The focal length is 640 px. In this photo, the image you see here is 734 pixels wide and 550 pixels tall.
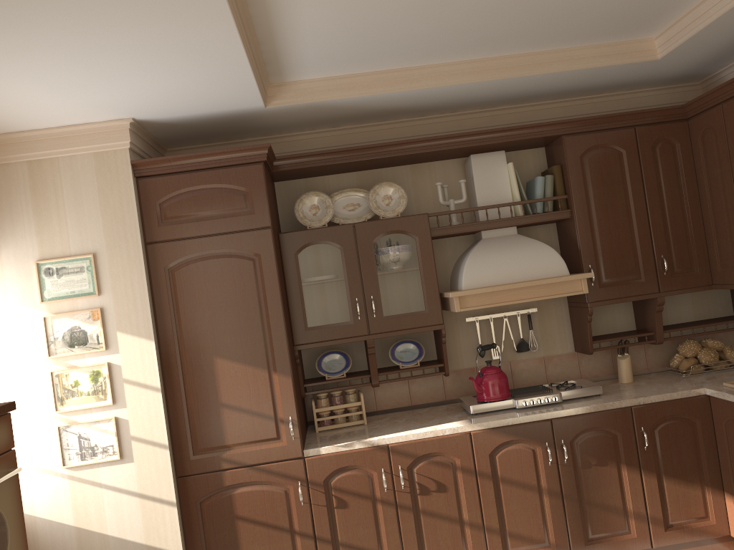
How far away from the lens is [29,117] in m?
2.76

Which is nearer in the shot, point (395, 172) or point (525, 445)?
point (525, 445)

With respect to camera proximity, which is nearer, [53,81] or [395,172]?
[53,81]

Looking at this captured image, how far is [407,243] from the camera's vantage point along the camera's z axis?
3.40 metres

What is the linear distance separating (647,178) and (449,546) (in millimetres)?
2200

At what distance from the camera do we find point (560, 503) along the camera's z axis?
3.09 m

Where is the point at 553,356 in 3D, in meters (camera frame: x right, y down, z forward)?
(1.09, 0.48, 3.71)

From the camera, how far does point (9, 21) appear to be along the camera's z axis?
1.90 metres

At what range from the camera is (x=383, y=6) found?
2387 millimetres

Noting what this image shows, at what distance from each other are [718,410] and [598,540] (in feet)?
2.82

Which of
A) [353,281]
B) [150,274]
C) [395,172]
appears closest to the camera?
[150,274]

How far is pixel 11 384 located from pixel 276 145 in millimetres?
1829

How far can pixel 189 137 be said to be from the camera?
343 cm

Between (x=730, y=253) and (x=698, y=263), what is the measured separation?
0.20m

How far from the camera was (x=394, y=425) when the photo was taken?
10.9ft

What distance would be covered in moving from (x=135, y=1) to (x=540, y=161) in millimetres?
2535

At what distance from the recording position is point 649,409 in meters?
3.13

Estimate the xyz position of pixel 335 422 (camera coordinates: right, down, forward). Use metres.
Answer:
(-0.17, 0.80, 3.44)

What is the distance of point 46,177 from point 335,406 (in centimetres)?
182

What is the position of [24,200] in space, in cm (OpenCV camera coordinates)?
(-159, -35, 296)

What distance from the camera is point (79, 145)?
117 inches

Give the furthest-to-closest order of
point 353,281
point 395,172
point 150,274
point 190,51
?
point 395,172
point 353,281
point 150,274
point 190,51

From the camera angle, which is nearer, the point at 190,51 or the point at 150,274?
the point at 190,51
